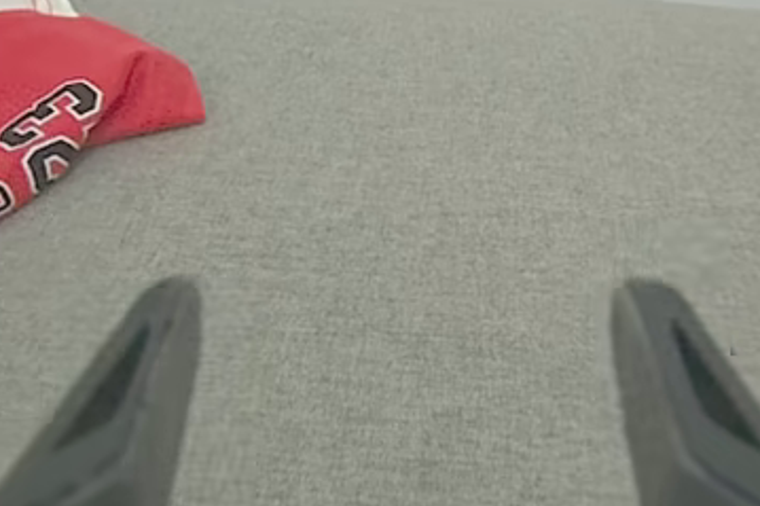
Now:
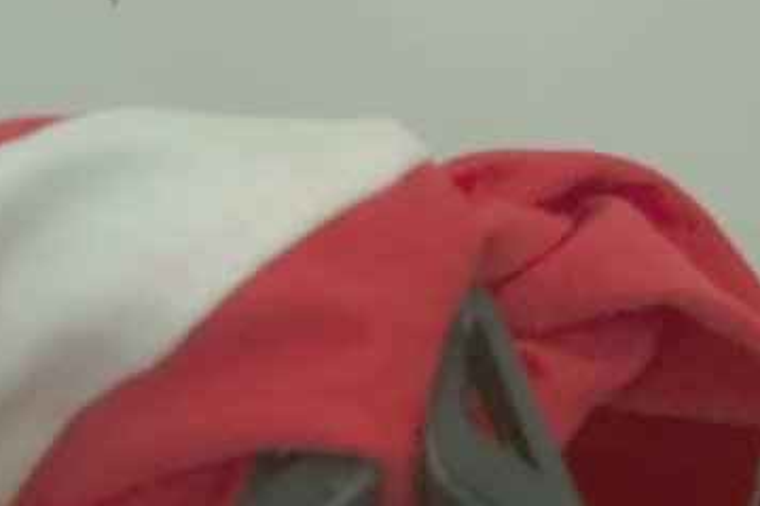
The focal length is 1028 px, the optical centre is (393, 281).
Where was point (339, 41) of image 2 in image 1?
out of view
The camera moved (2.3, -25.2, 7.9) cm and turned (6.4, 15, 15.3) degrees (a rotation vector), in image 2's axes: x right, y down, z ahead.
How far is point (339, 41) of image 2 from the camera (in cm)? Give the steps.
In image 1: out of view, so can't triangulate
Depth: about 41.9 cm
